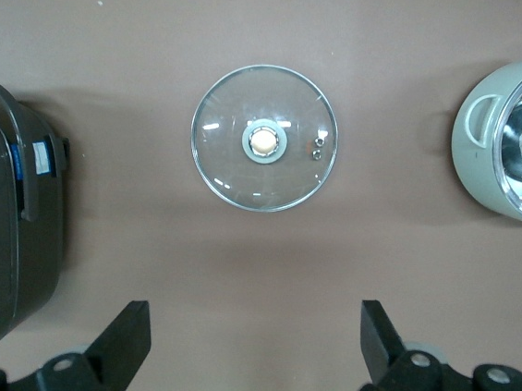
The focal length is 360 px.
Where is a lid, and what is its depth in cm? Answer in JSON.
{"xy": [264, 129], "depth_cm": 53.5}
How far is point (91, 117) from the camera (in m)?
0.585
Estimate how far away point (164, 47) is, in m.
0.570
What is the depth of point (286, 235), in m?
0.610
